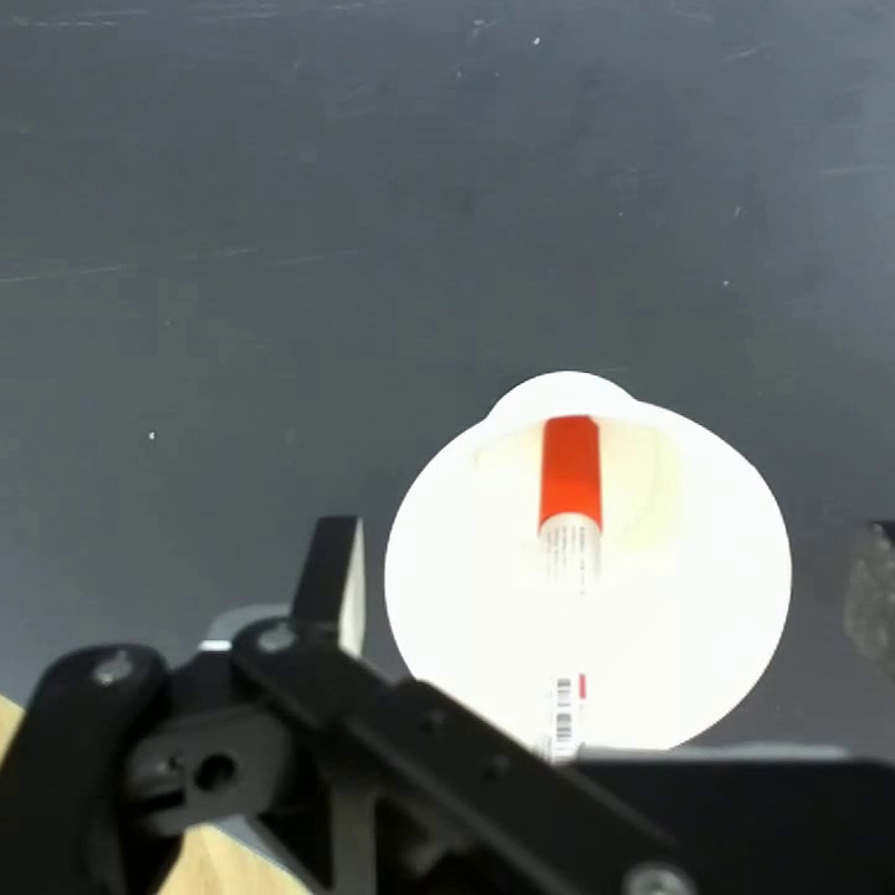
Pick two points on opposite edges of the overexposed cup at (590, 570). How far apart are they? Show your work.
Actual size ~ 9.0 cm
Opposite edges: (424, 467), (760, 676)
Apparent size = sqrt((760 - 424)**2 + (676 - 467)**2) = 396 px
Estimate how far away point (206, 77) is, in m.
0.29
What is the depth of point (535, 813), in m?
0.08
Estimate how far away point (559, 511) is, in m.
0.25
